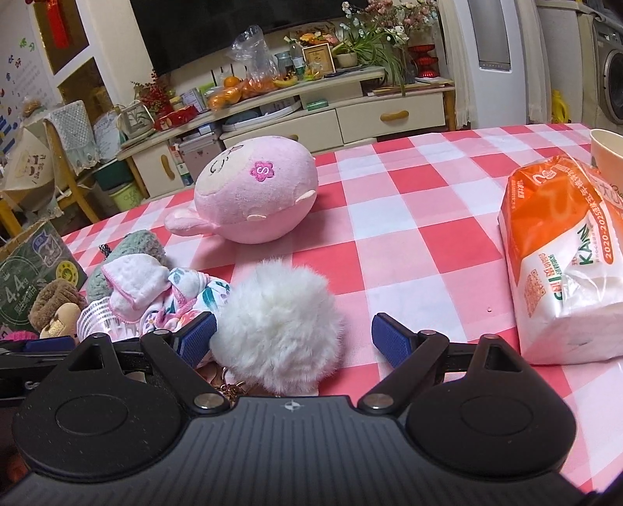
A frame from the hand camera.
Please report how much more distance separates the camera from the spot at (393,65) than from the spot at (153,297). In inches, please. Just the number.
35.1

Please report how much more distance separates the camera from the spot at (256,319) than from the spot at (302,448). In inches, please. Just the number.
2.7

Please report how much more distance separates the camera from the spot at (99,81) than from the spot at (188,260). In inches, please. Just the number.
37.6

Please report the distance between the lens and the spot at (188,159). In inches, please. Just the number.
49.9

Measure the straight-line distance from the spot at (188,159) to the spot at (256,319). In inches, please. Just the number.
52.5

